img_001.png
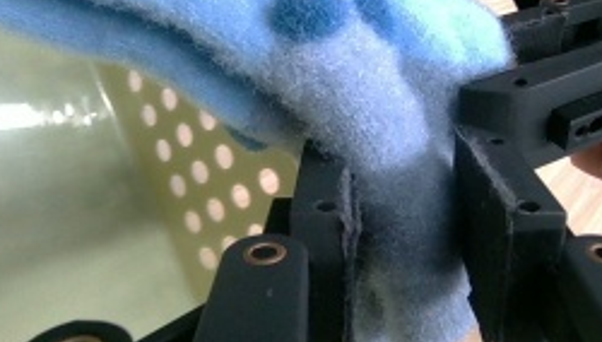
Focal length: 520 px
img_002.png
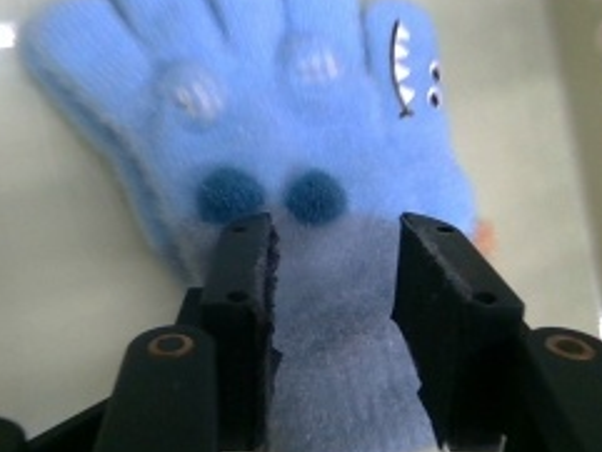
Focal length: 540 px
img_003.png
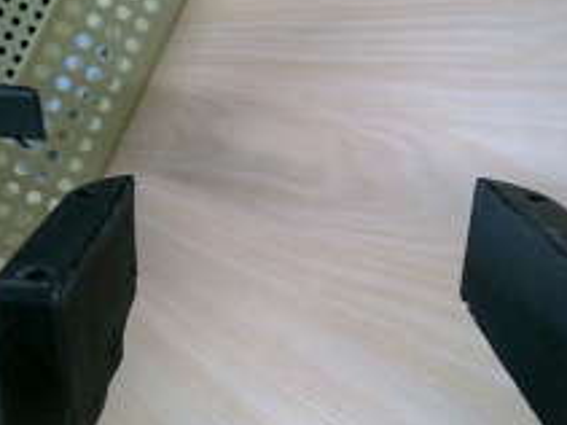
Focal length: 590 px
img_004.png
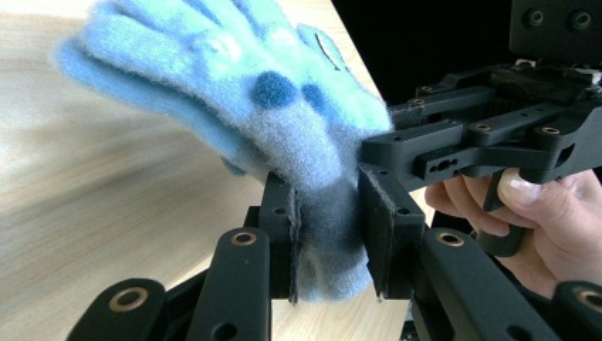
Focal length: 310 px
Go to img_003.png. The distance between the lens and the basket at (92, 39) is 0.364 m.
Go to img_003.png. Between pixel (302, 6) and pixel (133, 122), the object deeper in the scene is pixel (133, 122).
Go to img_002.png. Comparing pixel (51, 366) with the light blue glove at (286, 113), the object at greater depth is pixel (51, 366).
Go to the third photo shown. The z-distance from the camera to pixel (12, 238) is 0.365 m.
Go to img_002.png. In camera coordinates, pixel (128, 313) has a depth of 0.133 m.
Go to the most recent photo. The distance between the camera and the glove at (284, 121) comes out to 0.082 m.
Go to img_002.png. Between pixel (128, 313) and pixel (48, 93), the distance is 0.055 m.
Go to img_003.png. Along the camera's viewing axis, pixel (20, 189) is 0.359 m out.
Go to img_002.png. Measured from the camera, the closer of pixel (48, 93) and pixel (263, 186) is pixel (263, 186).
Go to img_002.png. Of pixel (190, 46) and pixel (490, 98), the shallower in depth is pixel (190, 46).
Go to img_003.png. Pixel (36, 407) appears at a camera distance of 0.064 m.
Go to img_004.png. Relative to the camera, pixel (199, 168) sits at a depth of 0.170 m.
